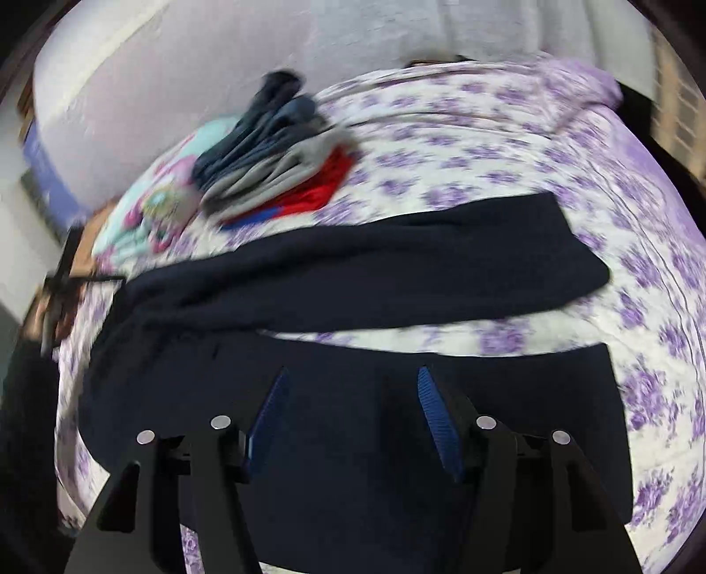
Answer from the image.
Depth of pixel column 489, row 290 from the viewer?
22.0 centimetres.
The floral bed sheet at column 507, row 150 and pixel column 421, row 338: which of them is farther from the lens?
The floral bed sheet at column 507, row 150.
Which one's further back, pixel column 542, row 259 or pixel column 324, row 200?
Pixel column 324, row 200.
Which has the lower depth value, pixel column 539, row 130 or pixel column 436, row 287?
Pixel column 436, row 287.
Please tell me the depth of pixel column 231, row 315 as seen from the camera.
26.3 centimetres.
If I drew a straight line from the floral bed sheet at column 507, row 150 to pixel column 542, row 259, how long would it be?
26.6 centimetres.
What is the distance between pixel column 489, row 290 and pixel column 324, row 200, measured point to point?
25.8 centimetres.
